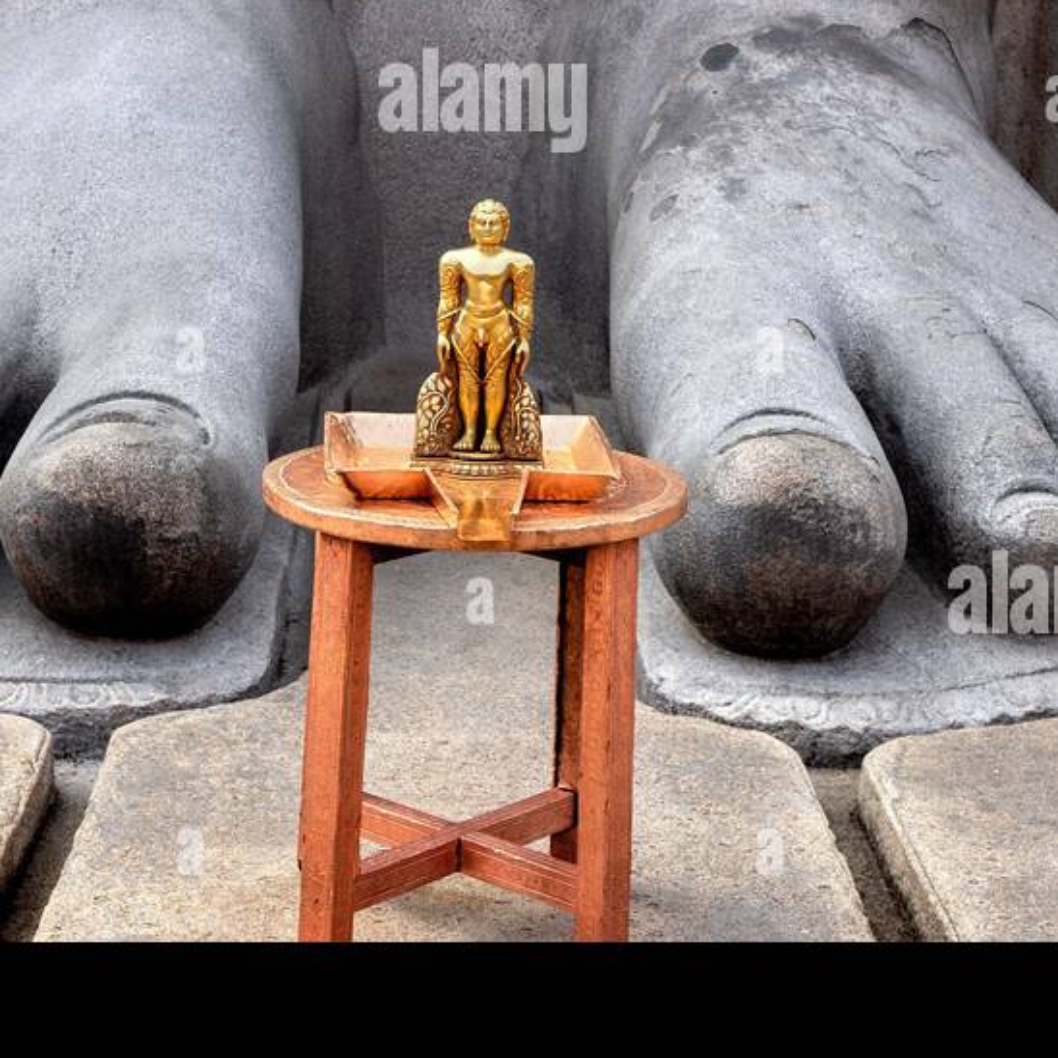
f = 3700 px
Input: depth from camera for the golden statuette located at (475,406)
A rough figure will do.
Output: From the lens, the golden statuette located at (475,406) is about 4.6 m away.
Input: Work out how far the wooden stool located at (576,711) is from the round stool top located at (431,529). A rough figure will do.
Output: The segment joining the wooden stool located at (576,711) and the round stool top located at (431,529) has a length of 0.6 m.
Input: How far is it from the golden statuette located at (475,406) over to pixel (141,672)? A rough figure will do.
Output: The distance from the golden statuette located at (475,406) to pixel (141,672) is 1.2 m.
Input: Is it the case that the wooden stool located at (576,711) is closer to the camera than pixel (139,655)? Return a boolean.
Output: true
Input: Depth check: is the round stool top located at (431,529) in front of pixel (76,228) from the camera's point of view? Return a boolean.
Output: true
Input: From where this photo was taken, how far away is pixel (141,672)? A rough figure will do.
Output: The scene depth at pixel (141,672) is 5.6 m.
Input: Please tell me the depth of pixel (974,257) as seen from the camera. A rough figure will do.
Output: The camera sees pixel (974,257) at a depth of 6.5 m.
